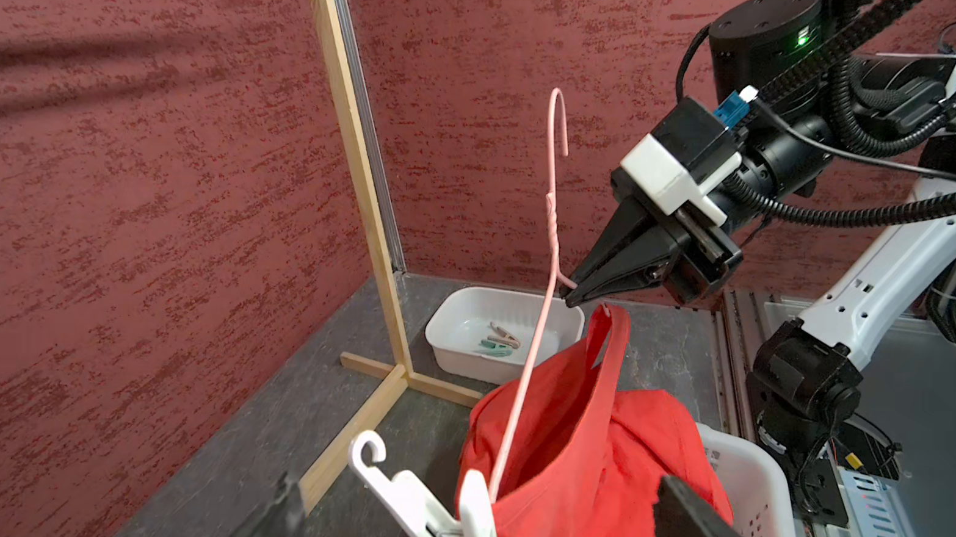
> TCP to the white clothespin at (x=445, y=528), side/vertical/depth components? A rough figure will do.
left 0in, down 2in, forward 1in
